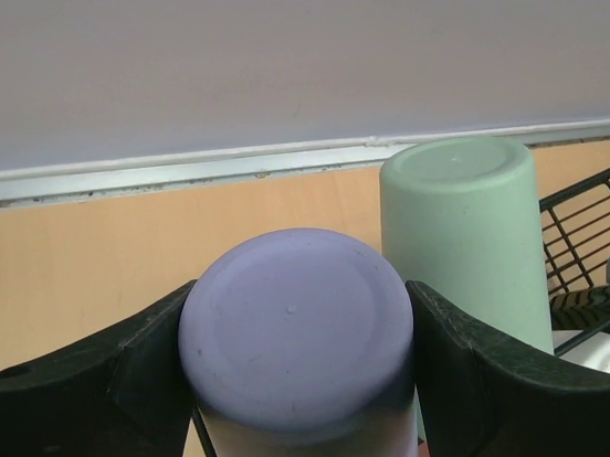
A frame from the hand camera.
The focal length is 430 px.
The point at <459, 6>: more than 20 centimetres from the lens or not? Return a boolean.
True
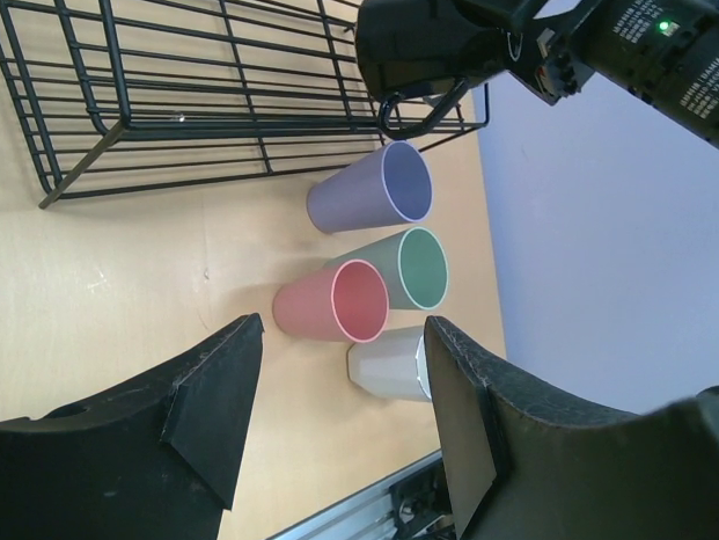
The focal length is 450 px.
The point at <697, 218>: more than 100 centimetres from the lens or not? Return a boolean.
False
